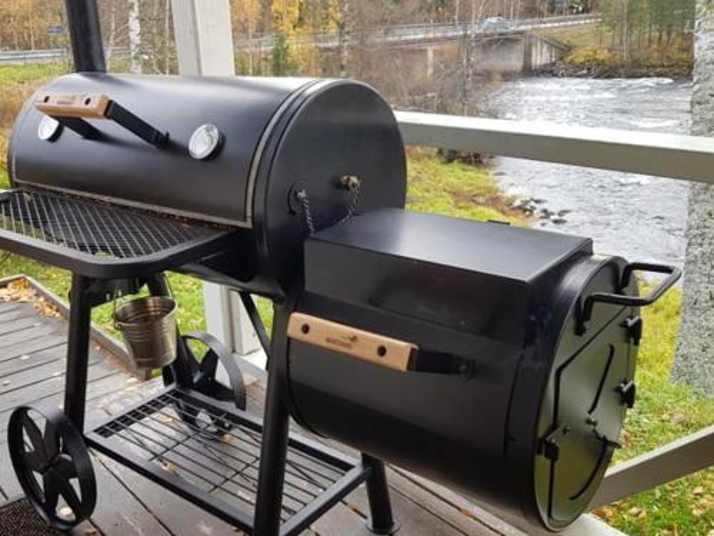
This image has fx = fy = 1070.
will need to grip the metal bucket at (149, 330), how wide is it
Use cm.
Roughly 11.3 centimeters.
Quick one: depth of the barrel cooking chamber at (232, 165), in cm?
I'd estimate 183.5 centimeters.
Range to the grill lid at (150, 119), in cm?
Looks like 197.4 centimeters.
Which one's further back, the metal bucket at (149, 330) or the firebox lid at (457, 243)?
Farther: the metal bucket
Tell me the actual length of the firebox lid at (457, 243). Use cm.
It measures roughly 44.5 centimeters.
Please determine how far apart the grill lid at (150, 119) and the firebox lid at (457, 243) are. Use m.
About 0.639 meters, straight-line.
